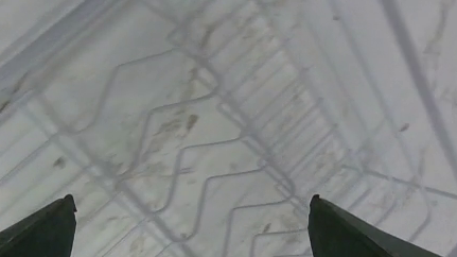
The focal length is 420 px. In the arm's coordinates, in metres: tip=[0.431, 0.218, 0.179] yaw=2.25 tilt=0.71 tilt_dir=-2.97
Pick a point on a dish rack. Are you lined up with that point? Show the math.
Dish rack: at (200, 96)
Spot straight below the gripper: (102, 125)
Offset right in the picture: about 0.076 m
Offset up in the picture: about 0.016 m
Picture right, in the arm's axes = (cos(yaw), sin(yaw)) = (cos(2.25), sin(2.25)) = (-0.628, 0.778)
Picture up, in the arm's axes = (-sin(yaw), cos(yaw)) = (-0.778, -0.628)
Move = offset right * picture right + offset up * picture up = 0.076 * (-0.628, 0.778) + 0.016 * (-0.778, -0.628) = (-0.060, 0.049) m
Goal = tip + move = (0.431, 0.218) + (-0.060, 0.049) = (0.371, 0.267) m
Length of the move = sqrt((-0.060)^2 + 0.049^2) = 0.077 m
Lined up (within 0.02 m)? 0.077 >= 0.02, so no
